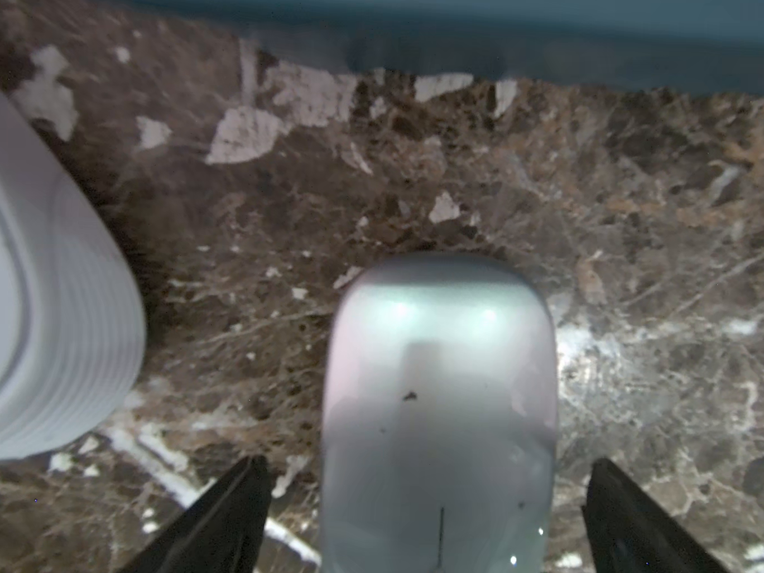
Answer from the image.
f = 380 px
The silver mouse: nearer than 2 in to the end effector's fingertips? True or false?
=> true
